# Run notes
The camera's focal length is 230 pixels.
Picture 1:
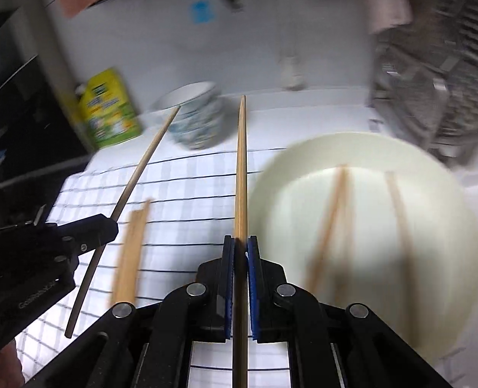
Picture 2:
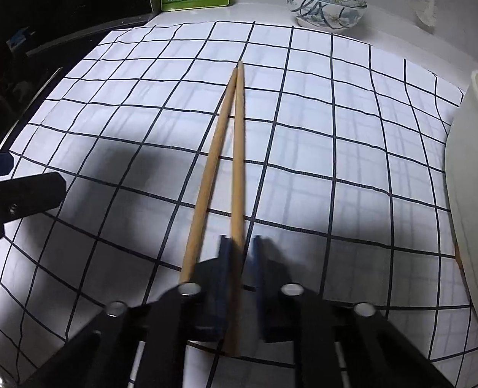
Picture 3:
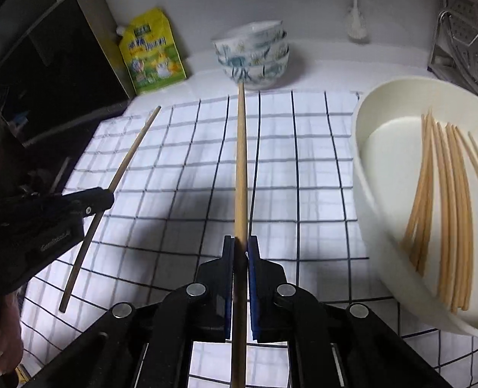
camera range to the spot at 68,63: 13 inches.
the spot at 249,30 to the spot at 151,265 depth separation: 4 inches.
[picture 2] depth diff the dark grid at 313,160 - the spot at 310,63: -2 inches.
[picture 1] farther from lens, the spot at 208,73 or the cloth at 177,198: The spot at 208,73.
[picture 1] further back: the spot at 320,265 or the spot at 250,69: The spot at 250,69.
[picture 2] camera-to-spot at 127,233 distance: 5 inches.
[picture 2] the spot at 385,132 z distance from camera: 6 inches.
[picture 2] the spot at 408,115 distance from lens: 7 inches.
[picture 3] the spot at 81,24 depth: 11 inches.
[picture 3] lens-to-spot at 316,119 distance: 11 inches.
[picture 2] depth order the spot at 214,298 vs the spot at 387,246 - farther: The spot at 387,246.
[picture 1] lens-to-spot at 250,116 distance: 18 inches.
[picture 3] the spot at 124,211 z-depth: 11 inches.
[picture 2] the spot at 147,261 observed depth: 5 inches.
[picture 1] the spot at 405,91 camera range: 12 inches.
